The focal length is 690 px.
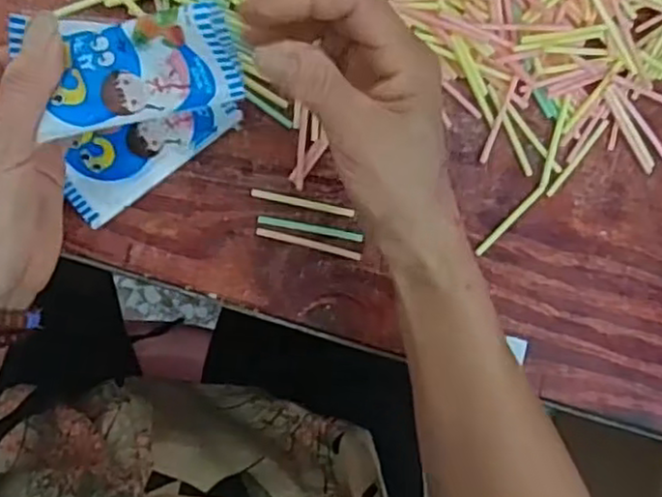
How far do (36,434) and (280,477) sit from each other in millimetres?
150

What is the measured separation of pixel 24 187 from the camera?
29.6 cm

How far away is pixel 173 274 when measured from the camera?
0.395m

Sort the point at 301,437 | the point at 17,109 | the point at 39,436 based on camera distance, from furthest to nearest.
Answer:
1. the point at 301,437
2. the point at 39,436
3. the point at 17,109

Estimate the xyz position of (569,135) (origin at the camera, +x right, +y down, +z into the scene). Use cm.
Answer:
(14.9, -7.1, 43.8)

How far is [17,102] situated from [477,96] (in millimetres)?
260

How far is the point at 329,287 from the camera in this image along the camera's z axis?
412mm

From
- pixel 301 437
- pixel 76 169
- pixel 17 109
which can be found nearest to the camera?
pixel 17 109

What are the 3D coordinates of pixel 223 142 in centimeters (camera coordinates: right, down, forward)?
(-6.2, -6.1, 39.8)

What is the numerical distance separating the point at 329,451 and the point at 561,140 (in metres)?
0.253

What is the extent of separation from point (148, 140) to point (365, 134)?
14.7cm

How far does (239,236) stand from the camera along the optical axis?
40.1cm

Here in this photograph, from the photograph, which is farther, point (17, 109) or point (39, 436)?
point (39, 436)

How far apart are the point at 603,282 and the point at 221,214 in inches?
9.66

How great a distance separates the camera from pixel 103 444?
41.8 cm

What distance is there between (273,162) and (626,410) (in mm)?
275

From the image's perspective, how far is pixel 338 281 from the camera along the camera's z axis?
0.413 metres

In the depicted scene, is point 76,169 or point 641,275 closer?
point 76,169

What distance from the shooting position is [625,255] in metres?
0.451

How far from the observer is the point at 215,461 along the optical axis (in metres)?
0.414

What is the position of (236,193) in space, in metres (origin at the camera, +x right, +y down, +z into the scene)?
(-0.055, -0.032, 0.401)

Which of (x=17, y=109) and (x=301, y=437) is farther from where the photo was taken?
(x=301, y=437)

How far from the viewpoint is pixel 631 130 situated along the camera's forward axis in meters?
0.447
